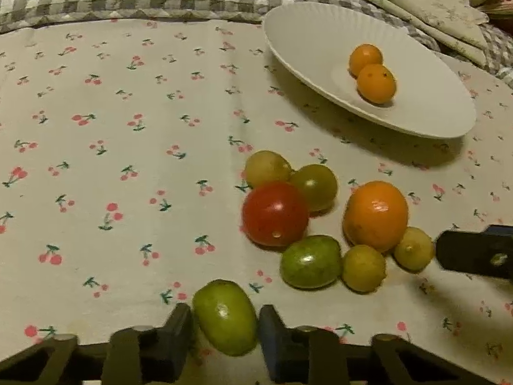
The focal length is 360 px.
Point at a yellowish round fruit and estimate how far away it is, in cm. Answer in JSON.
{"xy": [415, 250], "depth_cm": 19.6}
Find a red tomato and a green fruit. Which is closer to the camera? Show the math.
Red tomato: at (275, 212), depth ≈ 18.5 cm
Green fruit: at (223, 309), depth ≈ 14.9 cm
Depths: 14.9 < 18.5
Answer: green fruit
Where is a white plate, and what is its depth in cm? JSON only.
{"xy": [313, 38], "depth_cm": 31.5}
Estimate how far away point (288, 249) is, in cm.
18.6
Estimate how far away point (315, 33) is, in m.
0.319
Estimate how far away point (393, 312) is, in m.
0.189
